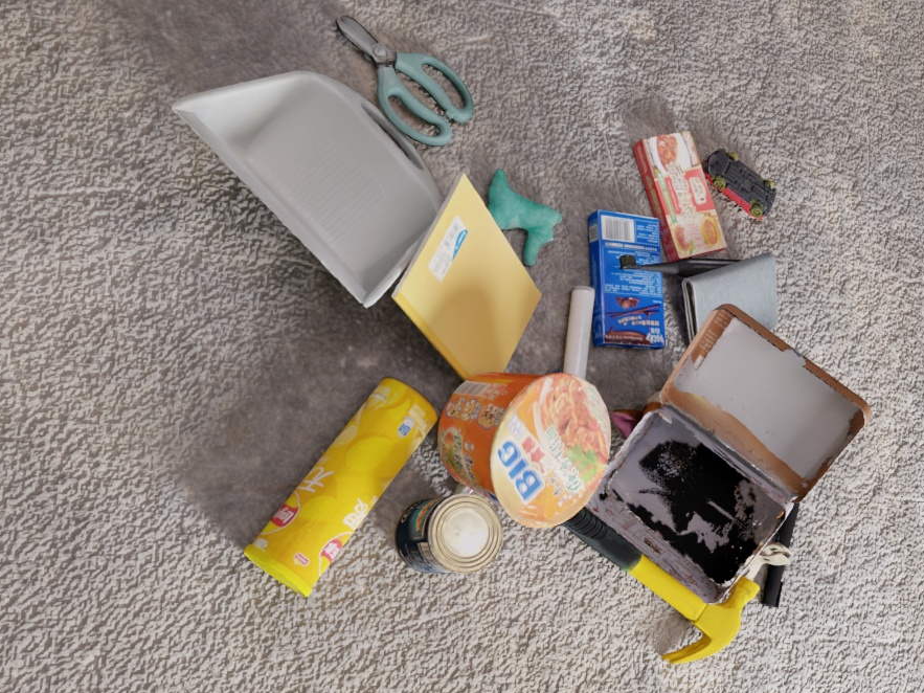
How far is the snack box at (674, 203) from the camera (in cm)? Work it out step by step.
Edge pixels: (661, 134), (700, 255)
Real size across the view ≈ 15.4 cm
Apparent size = √((700 − 661)² + (255 − 134)²) = 127 px
Focal length ≈ 960 px
Distance = focal length × real size / apparent size = 960 × 15.4 / 127 = 116.4 cm
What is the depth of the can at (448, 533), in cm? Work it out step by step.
Edge pixels: (395, 533), (502, 533)
Real size across the view ≈ 10.4 cm
Apparent size = 502 − 395 = 107 px
Distance = focal length × real size / apparent size = 960 × 10.4 / 107 = 93.3 cm
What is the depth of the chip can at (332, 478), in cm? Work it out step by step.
Edge pixels: (413, 388), (273, 576)
Real size across the view ≈ 22.3 cm
Apparent size = √((413 − 273)² + (576 − 388)²) = 234 px
Distance = focal length × real size / apparent size = 960 × 22.3 / 234 = 91.5 cm
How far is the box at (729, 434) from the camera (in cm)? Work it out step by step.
Edge pixels: (805, 356), (661, 567)
Real size across the view ≈ 25.4 cm
Apparent size = √((805 − 661)² + (567 − 356)²) = 255 px
Distance = focal length × real size / apparent size = 960 × 25.4 / 255 = 95.6 cm
